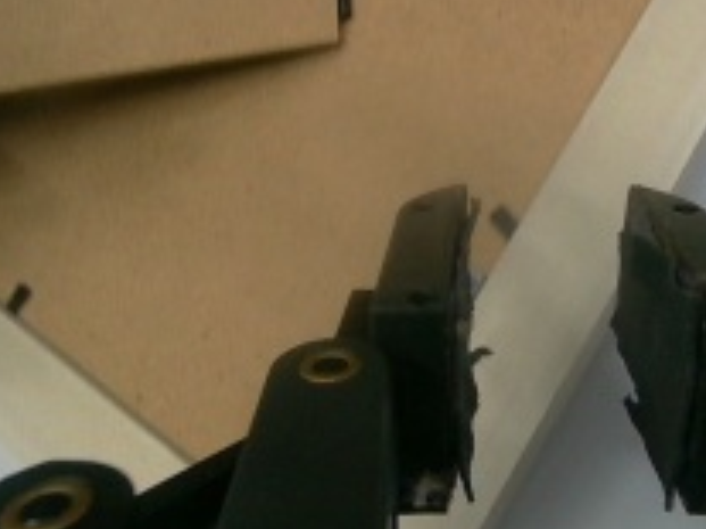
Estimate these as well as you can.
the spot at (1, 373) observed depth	18 cm
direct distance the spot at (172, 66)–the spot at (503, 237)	8 cm
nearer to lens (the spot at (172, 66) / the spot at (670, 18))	the spot at (670, 18)
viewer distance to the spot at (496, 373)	14 cm
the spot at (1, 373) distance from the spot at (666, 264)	15 cm
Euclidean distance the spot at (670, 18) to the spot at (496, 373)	8 cm
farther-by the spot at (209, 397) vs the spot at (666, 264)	8 cm
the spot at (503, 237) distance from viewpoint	14 cm
